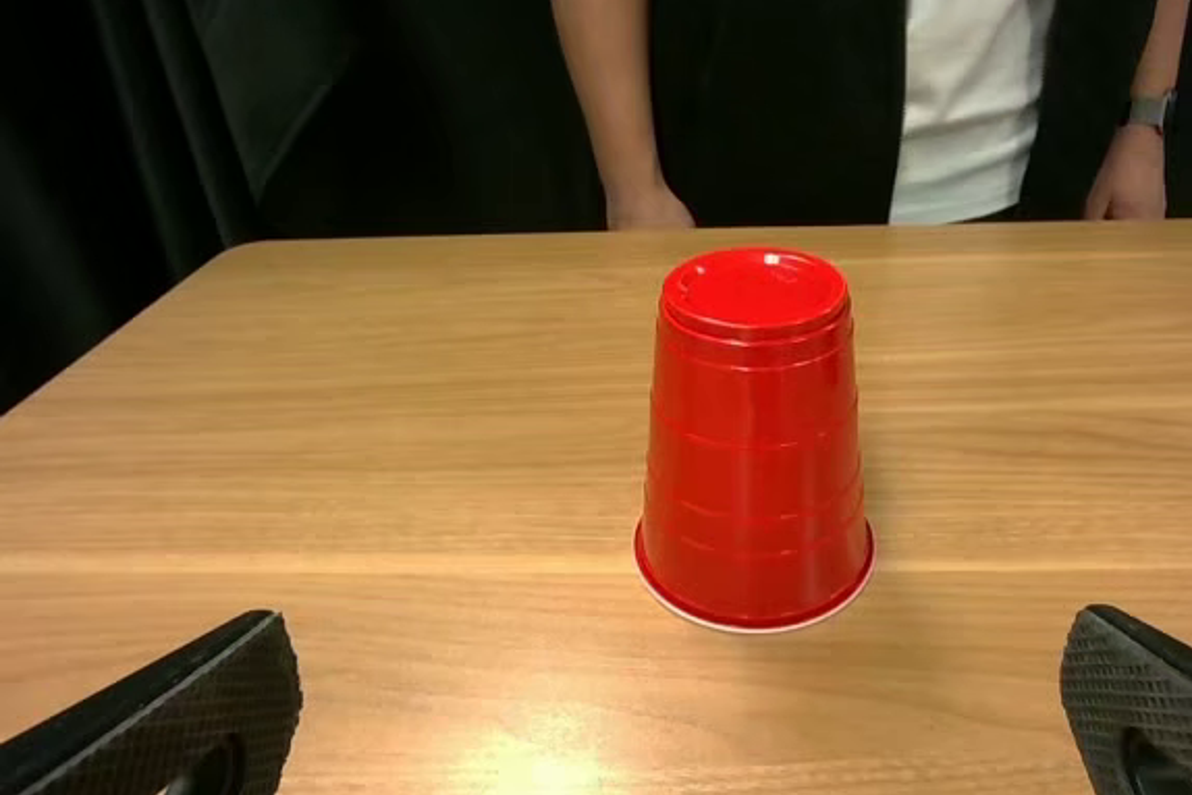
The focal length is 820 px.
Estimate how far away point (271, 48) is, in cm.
64.1
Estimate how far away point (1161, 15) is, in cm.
58.5
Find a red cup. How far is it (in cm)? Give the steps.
Position in the image: (754, 538)
Endpoints: (754, 250), (754, 629)
Apparent span = 629 − 250 = 379 px
Real span ≈ 13.5 cm
Depth = focal length × real span ÷ apparent span = 820 × 13.5 ÷ 379 = 29.2 cm
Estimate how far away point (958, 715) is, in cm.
25.6
